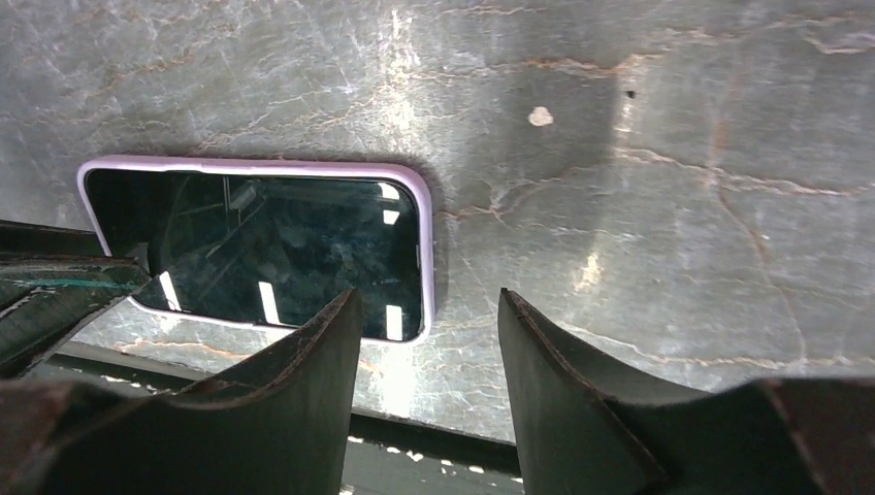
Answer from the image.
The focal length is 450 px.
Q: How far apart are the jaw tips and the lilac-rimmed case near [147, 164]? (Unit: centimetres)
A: About 12.5 centimetres.
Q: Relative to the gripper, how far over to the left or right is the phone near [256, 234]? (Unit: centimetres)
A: 7.0 centimetres to the left to line up with the phone near [256, 234].
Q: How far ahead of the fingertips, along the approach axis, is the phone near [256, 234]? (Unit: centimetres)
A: 3.7 centimetres in the pointing direction.
